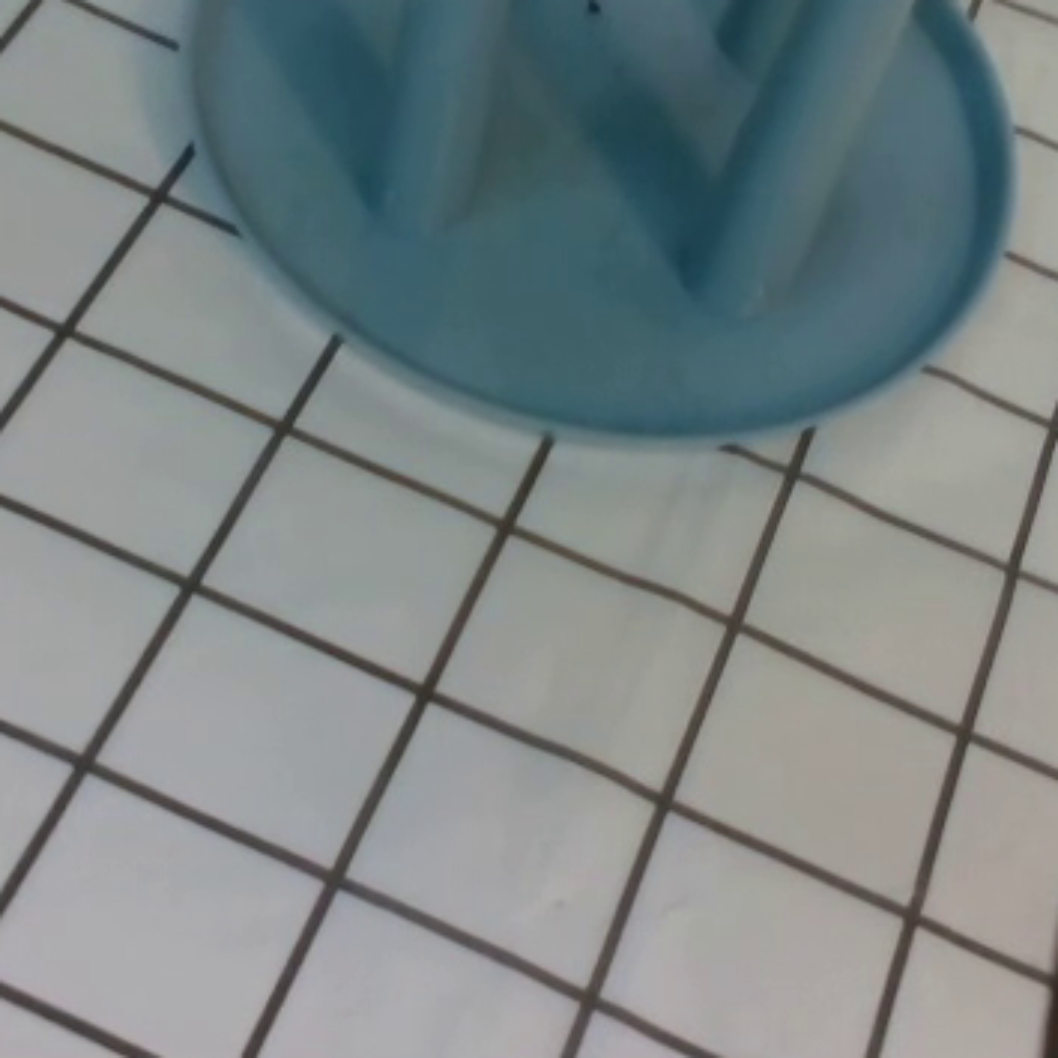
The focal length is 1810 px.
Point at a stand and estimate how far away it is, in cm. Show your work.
Location: (413, 273)
Endpoints: (192, 103), (1002, 103)
Size in the image = 1002 − 192 = 810 px
True size ≈ 18.7 cm
Distance = focal length × true size / size in the image = 1810 × 18.7 / 810 = 41.8 cm
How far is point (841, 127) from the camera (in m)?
0.35
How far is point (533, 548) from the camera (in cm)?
35.5
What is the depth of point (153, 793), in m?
0.32
